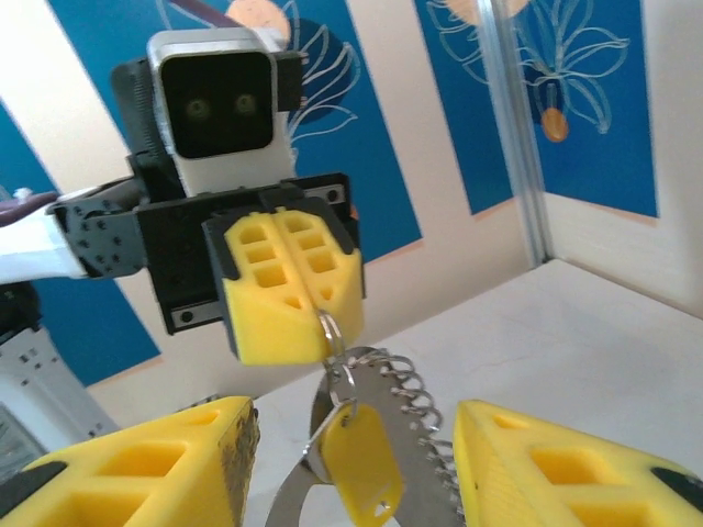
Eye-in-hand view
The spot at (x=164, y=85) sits 15 cm from the camera.
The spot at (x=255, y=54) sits 16 cm from the camera.
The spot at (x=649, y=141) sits 57 cm from the camera.
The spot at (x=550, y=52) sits 67 cm from the camera.
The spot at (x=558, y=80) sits 68 cm from the camera.
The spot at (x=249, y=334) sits 15 cm from the camera.
